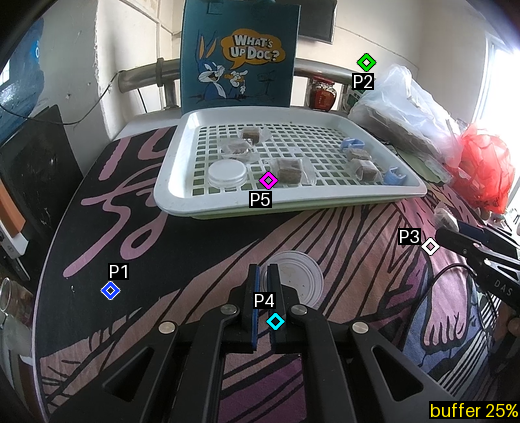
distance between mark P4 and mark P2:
86.2 inches.
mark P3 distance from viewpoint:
6.7 inches.
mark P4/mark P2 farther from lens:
Mark P2.
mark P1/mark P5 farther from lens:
Mark P5.
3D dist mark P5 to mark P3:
8.2 inches.
